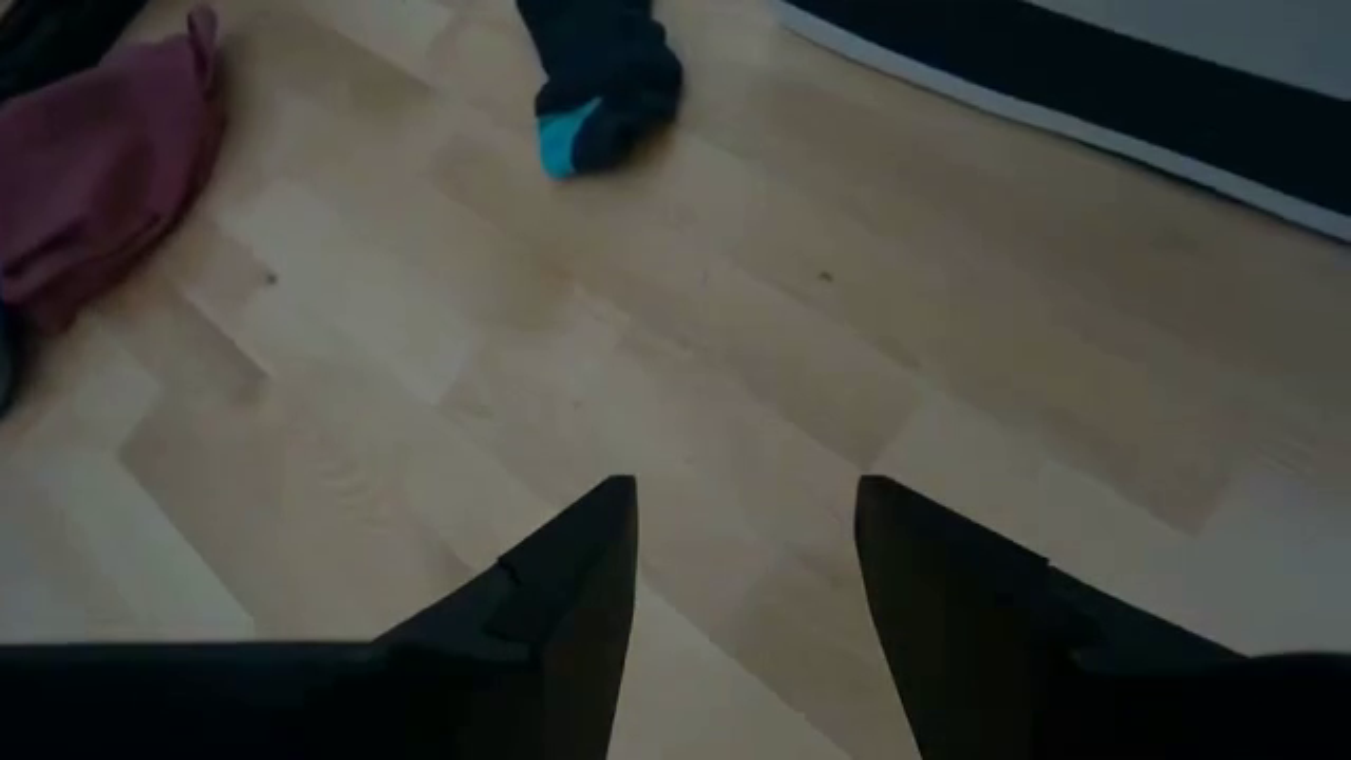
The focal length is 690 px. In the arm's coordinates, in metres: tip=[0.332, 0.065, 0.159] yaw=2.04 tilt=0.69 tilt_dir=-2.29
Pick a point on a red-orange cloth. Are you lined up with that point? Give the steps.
Red-orange cloth: at (110, 138)
Spot straight below the gripper: (838, 542)
Offset right in the image ≈ -0.371 m
Offset up in the image ≈ 0.216 m
Image right, in the arm's axes = (cos(yaw), sin(yaw)) = (cos(2.04), sin(2.04)) = (-0.452, 0.892)
Image up, in the arm's axes = (-sin(yaw), cos(yaw)) = (-0.892, -0.452)
Move = offset right · image right + offset up · image up = -0.371 · (-0.452, 0.892) + 0.216 · (-0.892, -0.452) = (-0.025, -0.429) m
Goal = tip + move = (0.332, 0.065) + (-0.025, -0.429) = (0.307, -0.364) m
Distance to move = √((-0.025)² + (-0.429)²) = 0.430 m
Lined up (within 0.02 m)? 0.430 ≥ 0.02, so no
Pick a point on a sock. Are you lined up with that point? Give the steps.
Sock: at (606, 98)
Spot straight below the gripper: (838, 542)
Offset right in the image ≈ -0.091 m
Offset up in the image ≈ 0.202 m
Image right, in the arm's axes = (cos(yaw), sin(yaw)) = (cos(2.04), sin(2.04)) = (-0.452, 0.892)
Image up, in the arm's axes = (-sin(yaw), cos(yaw)) = (-0.892, -0.452)
Move = offset right · image right + offset up · image up = -0.091 · (-0.452, 0.892) + 0.202 · (-0.892, -0.452) = (-0.139, -0.172) m
Goal = tip + move = (0.332, 0.065) + (-0.139, -0.172) = (0.193, -0.107) m
Distance to move = √((-0.139)² + (-0.172)²) = 0.221 m
Lined up (within 0.02 m)? 0.221 ≥ 0.02, so no
